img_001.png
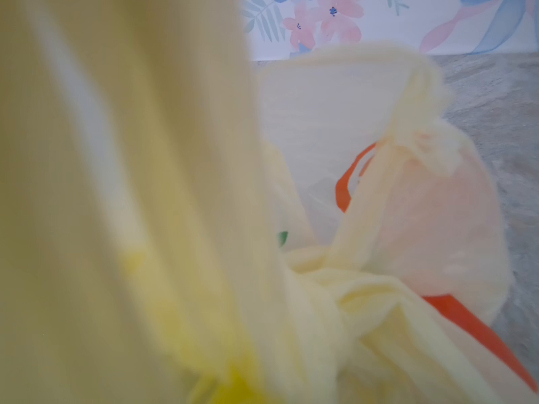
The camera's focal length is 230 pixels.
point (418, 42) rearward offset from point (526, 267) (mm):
176
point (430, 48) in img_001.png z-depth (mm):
374
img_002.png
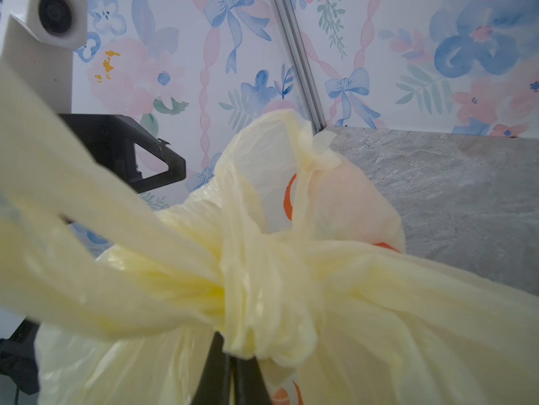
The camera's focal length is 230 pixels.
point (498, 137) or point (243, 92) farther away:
point (243, 92)
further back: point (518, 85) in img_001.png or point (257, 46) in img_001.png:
point (257, 46) in img_001.png
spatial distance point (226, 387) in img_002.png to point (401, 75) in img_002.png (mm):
592
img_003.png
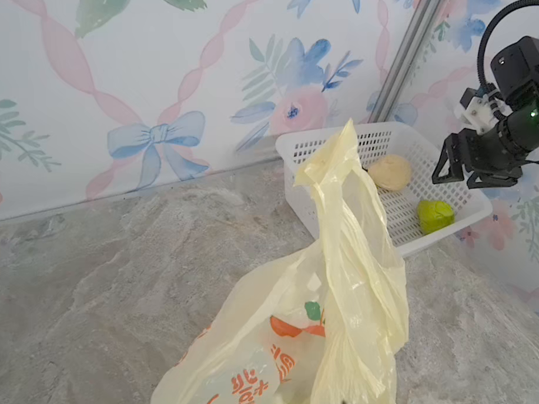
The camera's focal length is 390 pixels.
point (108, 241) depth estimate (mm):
564
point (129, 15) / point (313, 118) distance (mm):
391
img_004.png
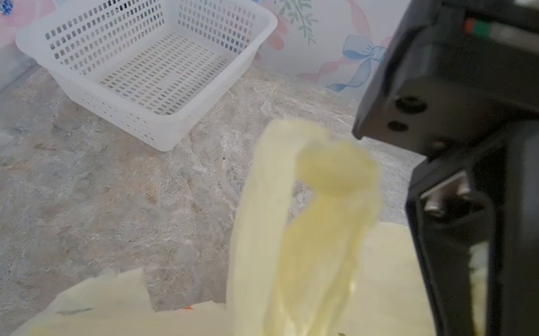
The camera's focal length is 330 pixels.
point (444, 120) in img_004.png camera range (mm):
83
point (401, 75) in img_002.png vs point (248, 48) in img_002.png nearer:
point (401, 75) in img_002.png
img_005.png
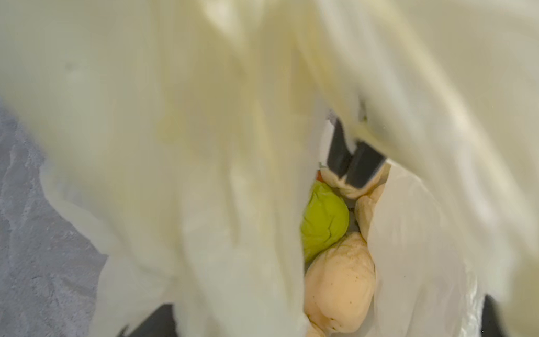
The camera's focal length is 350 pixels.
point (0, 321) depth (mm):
414
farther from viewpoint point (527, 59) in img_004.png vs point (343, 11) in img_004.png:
point (343, 11) in img_004.png
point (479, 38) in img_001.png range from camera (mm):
342
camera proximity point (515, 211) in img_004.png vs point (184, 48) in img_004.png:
point (515, 211) in img_004.png
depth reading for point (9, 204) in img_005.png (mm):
452
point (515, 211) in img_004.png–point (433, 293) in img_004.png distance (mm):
49
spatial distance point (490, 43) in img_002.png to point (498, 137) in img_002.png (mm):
130
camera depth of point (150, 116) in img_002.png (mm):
530
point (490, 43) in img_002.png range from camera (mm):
386
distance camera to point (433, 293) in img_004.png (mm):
106
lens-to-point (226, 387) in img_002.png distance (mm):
61
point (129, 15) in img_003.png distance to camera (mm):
503
